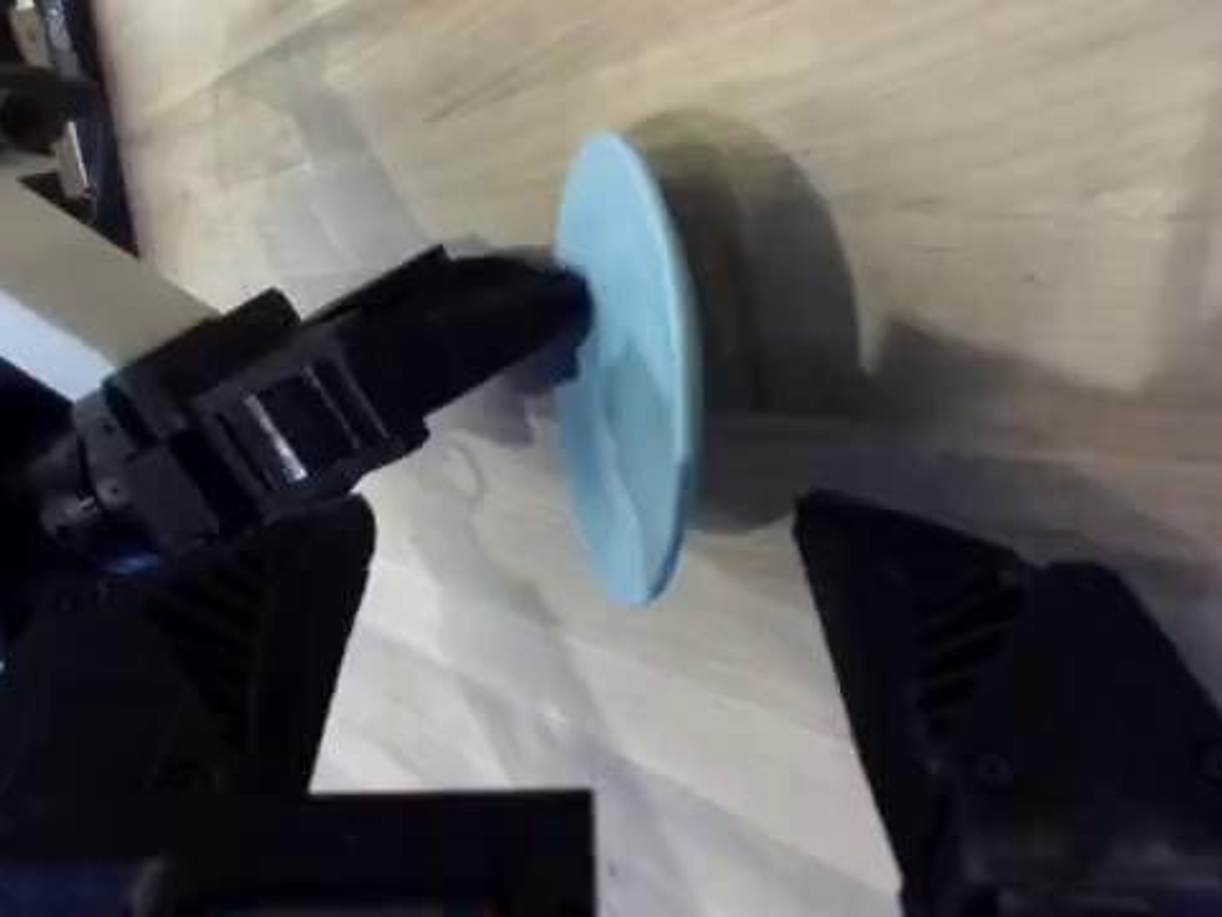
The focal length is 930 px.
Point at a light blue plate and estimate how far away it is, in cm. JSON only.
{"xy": [630, 398], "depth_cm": 22.7}
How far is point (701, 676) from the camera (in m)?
0.290
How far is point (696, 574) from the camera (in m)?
0.276
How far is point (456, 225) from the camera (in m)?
0.312
